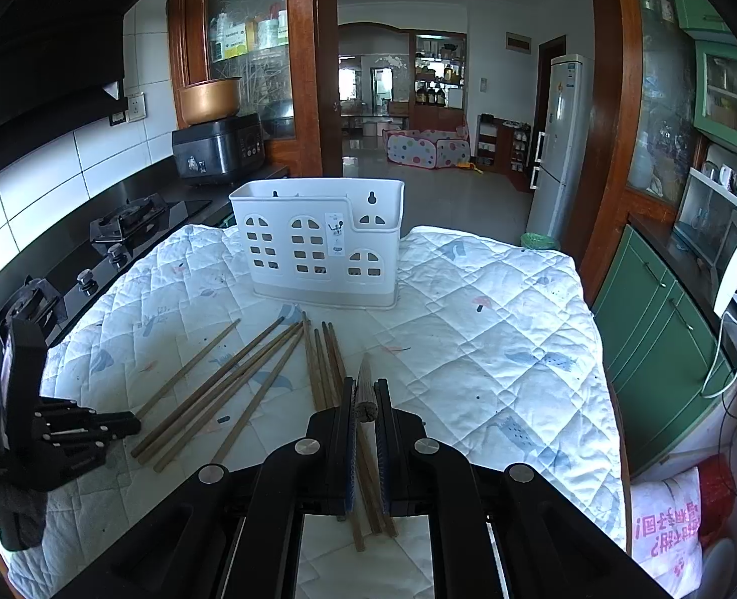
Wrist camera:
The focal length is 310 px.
The depth of the surface at (551, 100) is 150.0 cm.
The depth of the surface at (541, 301) is 37.1 cm.
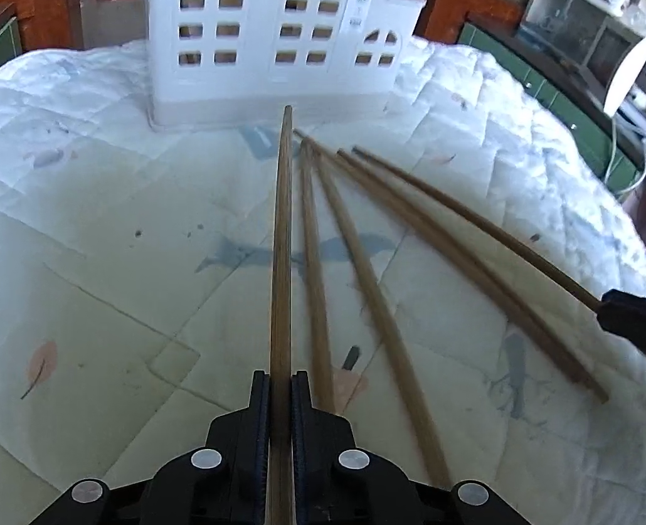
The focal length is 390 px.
The depth of the surface at (265, 250) is 19.2 cm.
The depth of the surface at (236, 123) is 25.2 cm.
